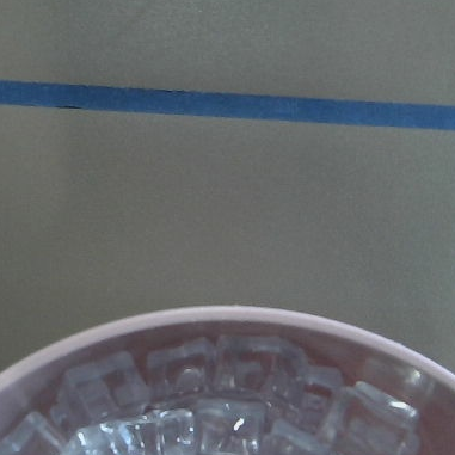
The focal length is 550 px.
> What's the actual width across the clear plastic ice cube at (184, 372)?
0.022 metres.
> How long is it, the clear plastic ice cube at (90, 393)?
0.032 metres.
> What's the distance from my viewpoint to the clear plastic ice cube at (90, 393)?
0.182 metres.
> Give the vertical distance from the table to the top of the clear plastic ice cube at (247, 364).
0.055 metres.
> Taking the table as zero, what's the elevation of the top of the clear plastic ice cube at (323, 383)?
0.057 metres.
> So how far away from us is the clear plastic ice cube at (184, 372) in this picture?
0.187 metres.
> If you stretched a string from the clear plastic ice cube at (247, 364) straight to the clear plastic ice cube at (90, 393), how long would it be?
0.053 metres.
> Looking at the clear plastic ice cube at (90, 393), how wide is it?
0.019 metres.
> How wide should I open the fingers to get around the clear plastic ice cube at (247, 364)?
0.020 metres.
